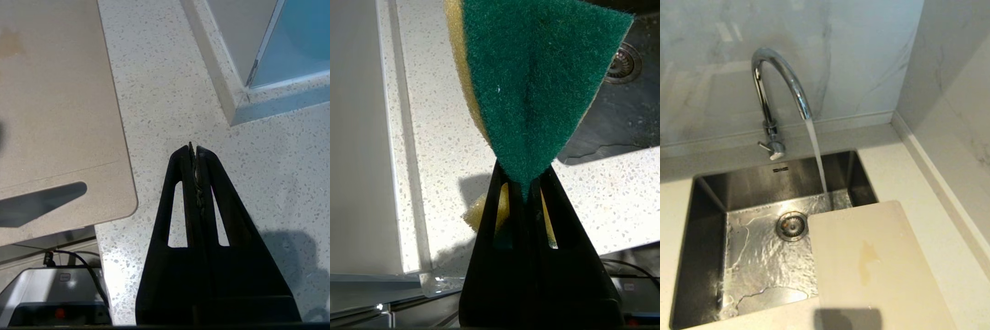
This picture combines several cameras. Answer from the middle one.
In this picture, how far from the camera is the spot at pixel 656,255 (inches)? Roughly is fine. roughly 43 inches
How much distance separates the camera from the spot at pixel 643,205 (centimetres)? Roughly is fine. roughly 30 centimetres
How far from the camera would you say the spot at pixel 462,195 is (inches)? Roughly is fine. roughly 12 inches
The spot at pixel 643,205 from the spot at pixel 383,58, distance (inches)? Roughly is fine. roughly 13 inches
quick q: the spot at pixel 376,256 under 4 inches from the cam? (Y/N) N
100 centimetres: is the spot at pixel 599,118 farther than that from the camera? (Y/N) N
